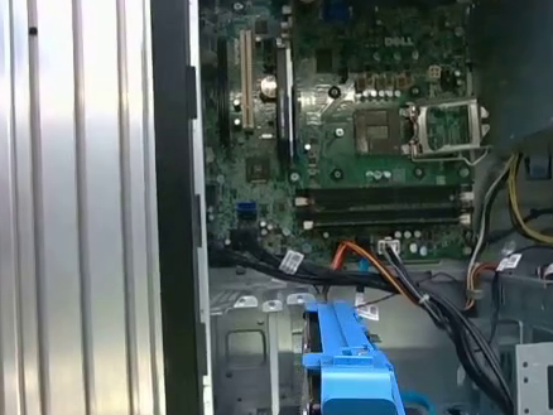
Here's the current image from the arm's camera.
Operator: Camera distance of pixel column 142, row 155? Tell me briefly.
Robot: Depth: 47.5 cm.
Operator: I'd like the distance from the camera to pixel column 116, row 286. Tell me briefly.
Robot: 46.7 cm from the camera.
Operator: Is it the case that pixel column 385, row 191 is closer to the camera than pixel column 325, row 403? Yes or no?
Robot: no
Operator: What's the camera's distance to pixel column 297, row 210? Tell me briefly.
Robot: 44.0 cm or so.
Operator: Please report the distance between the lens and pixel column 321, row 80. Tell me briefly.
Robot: I'd estimate 46.1 cm.
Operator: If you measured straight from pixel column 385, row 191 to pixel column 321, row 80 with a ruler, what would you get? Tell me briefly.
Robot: roughly 11.7 cm
